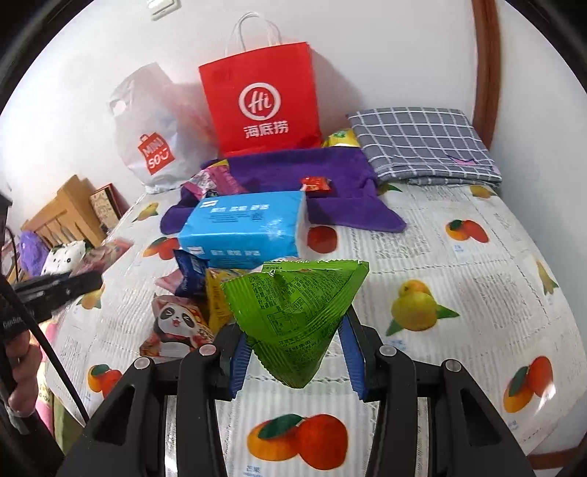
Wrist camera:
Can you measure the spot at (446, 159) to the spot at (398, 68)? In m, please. about 0.257 m
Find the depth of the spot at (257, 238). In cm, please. about 23.9 cm
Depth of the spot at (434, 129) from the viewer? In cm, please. about 41.1 cm
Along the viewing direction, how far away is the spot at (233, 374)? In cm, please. about 6.9 cm
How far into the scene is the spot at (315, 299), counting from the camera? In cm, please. about 9.9 cm
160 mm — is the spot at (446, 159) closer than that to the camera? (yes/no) no
